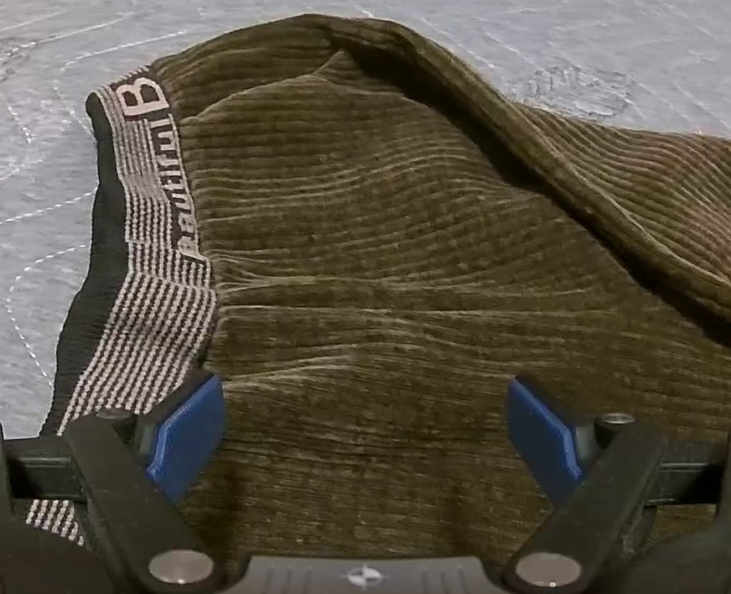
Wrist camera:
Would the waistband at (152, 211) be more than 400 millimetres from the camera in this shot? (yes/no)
no

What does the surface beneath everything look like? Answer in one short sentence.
It is a light grey surface with thin white dashed lines on it.

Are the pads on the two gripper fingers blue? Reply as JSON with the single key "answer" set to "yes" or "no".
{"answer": "yes"}

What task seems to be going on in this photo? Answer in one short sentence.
A gripper seems to be handling a brown ribbed garment, perhaps to fold or pick it up.

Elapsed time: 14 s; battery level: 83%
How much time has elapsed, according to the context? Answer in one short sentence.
The elapsed time is 14 s.

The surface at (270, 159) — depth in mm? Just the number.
307

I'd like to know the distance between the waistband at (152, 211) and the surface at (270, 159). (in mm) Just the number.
69

